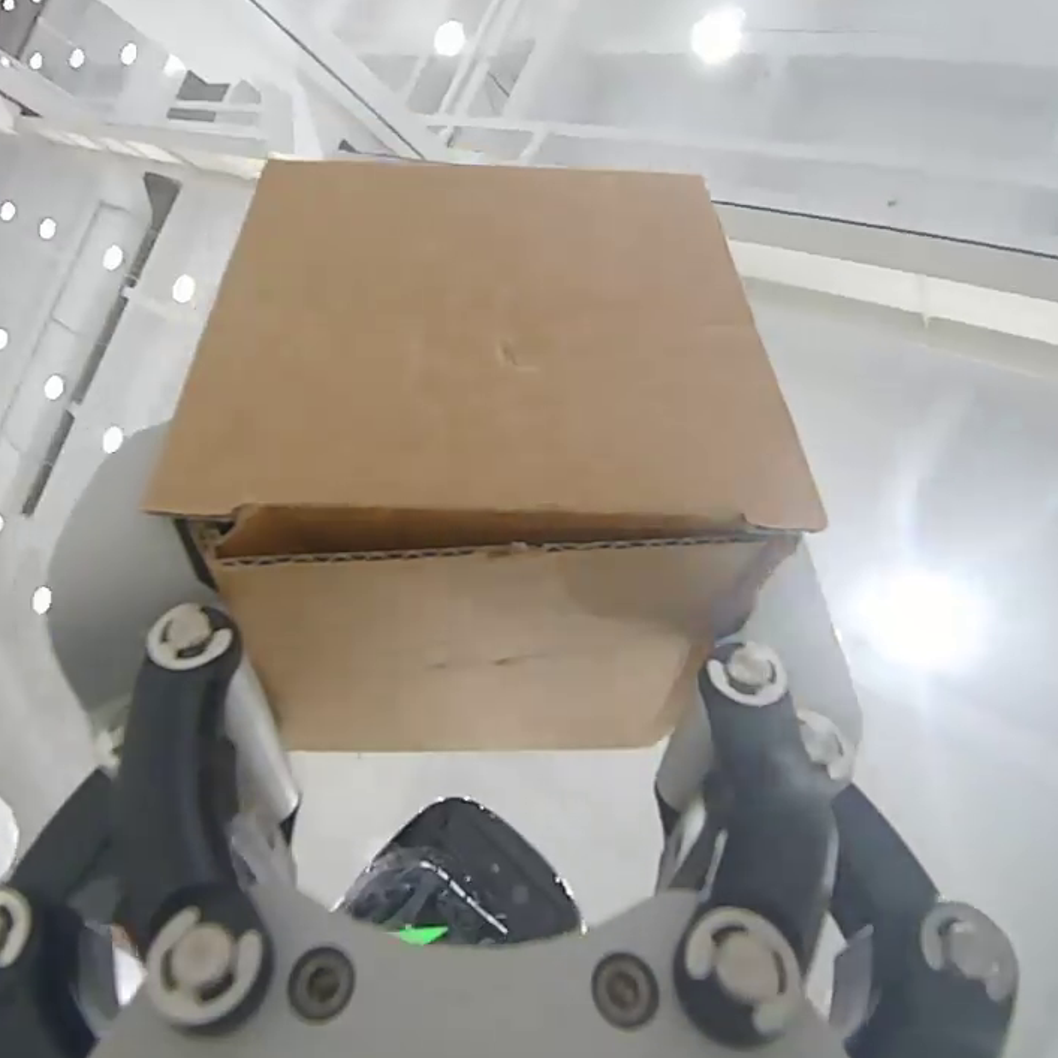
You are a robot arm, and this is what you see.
(1) Estimate how far from the lens the carton seen at (475, 466) is. (Unit: centimetres)
Solution: 9.1 cm.
(2) In the real world, how wide is the carton seen at (475, 466) (centimetres)?
Solution: 8.4 cm.
